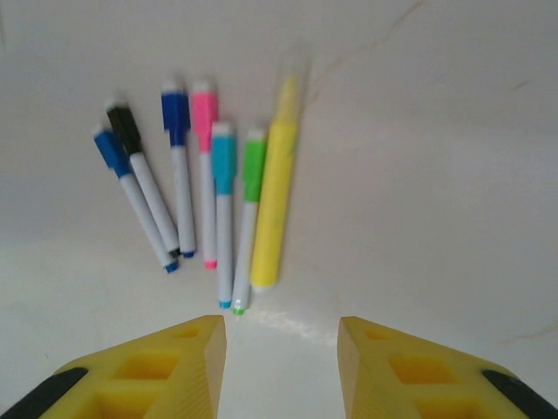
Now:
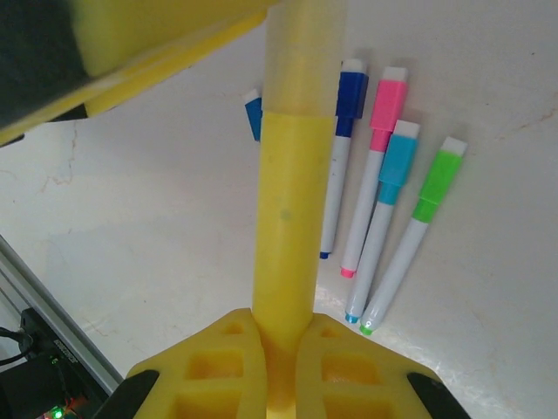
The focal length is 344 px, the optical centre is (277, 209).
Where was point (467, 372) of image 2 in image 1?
[323, 321]
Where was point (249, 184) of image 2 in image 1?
[116, 209]
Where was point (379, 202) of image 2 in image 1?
[218, 195]
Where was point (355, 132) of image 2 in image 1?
[188, 140]
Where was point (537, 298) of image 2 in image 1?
[350, 240]
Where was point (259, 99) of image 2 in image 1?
[105, 133]
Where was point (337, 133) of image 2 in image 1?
[172, 144]
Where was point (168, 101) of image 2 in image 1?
[28, 150]
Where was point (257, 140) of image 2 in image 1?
[111, 166]
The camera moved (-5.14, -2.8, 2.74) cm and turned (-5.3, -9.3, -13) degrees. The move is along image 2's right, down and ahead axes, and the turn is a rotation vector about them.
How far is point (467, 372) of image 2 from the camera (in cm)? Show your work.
Match in image 1: (323, 321)
Lens distortion: small
Corrected for the turn = (323, 321) rotated by (5.3, 9.3, 13) degrees = (356, 303)
Shift in x = 356 - 467 = -111 px
Pixels from centre = 356 - 277 = 79 px
Depth = (focal length * move right - pixels from centre * move ahead) / shift = (344 * (-5.14) - 79 * 2.74) / (-111) = (-1768.16 - 216.46) / (-111) = -1984.62 / (-111) = 17.9 cm
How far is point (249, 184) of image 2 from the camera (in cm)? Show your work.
Match in image 1: (116, 209)
Lens distortion: small
Corrected for the turn = (116, 209) rotated by (5.3, 9.3, 13) degrees = (186, 150)
Shift in x = 186 - 249 = -63 px
Pixels from centre = 186 - 277 = -91 px
Depth = (focal length * move right - pixels from centre * move ahead) / shift = (344 * (-5.14) - (-91) * 2.74) / (-63) = (-1768.16 - (-249.34)) / (-63) = -1518.82 / (-63) = 24.1 cm
